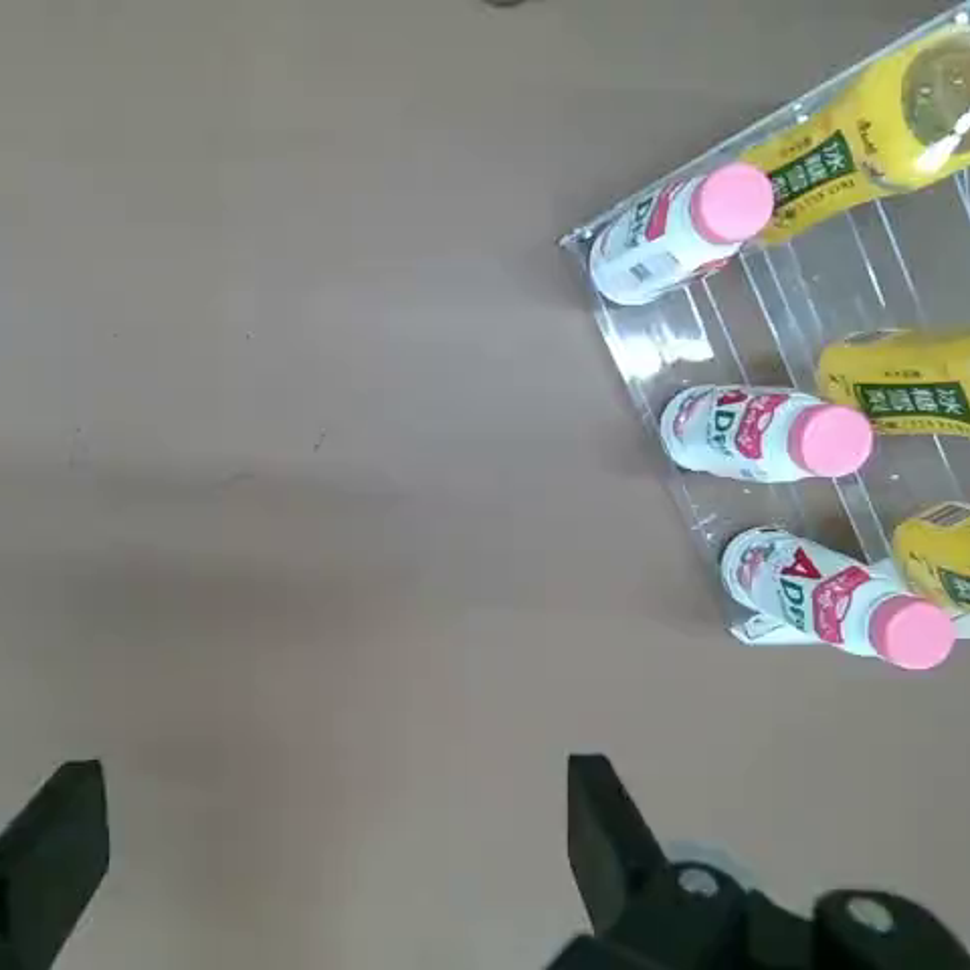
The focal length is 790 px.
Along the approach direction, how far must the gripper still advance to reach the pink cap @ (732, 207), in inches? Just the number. 10.5
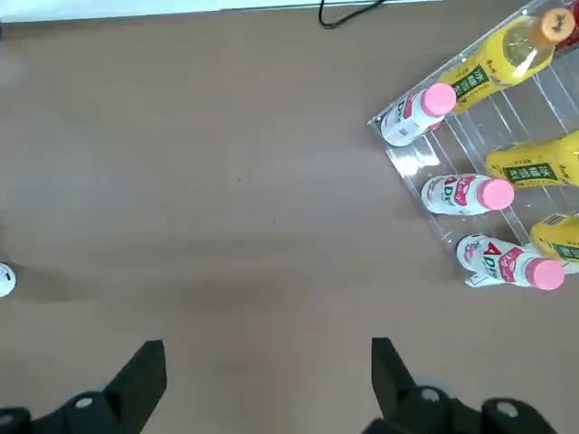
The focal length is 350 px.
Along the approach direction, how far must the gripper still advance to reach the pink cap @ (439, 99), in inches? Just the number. 11.3
